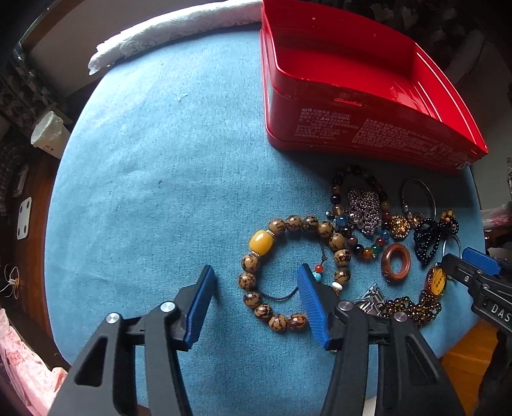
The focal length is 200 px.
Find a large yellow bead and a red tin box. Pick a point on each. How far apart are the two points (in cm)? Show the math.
Large yellow bead: pixel (262, 240), depth ≈ 11.9 cm
Red tin box: pixel (383, 110), depth ≈ 8.8 cm
Offset in the image plane ≈ 10.8 cm
Depth offset = 11.9 − 8.8 = 3.1 cm
Straight-line distance = √(offset in the image plane² + depth offset²) = √(10.8² + 3.1²) = 11.2 cm
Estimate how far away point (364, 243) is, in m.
0.128
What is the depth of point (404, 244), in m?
0.127
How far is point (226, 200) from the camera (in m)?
0.135
